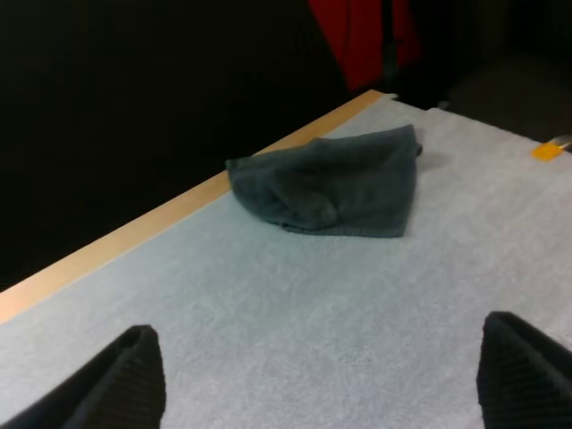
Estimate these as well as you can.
- Can you tell if the surface at 507,254 is more than 1000 millimetres away from the camera? (yes/no)
= no
- From where this photo was taken, how far away is the surface at 396,193 in mm? No need to be exact. Leave out the unit.
= 671
- Estimate the camera's range to the surface at 423,383. Give it in mm. No need to be exact. Leave out the unit.
= 470
- Measure the surface at 396,193 to the surface at 423,383, straight line. Give it in mm. No need to be exact. Leave out the unit.
= 267
- In this picture, how far from the camera is the surface at 340,379 in mm? No need to be exact. Leave out the unit.
= 485
